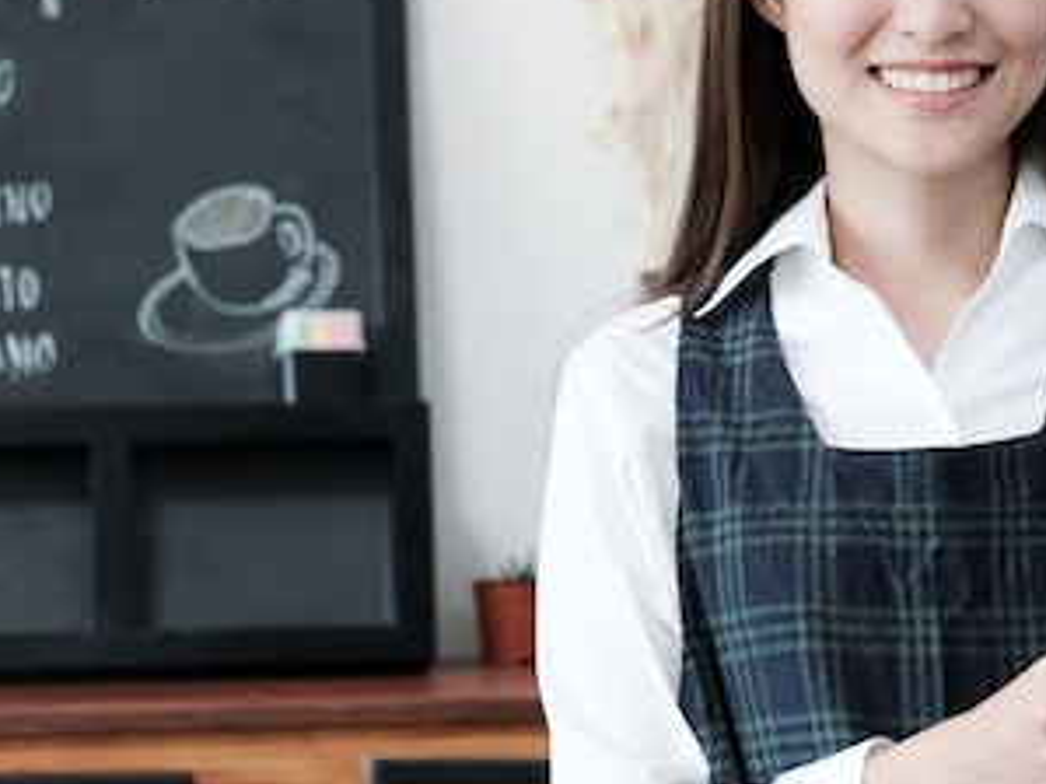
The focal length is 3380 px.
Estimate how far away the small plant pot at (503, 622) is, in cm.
355.9
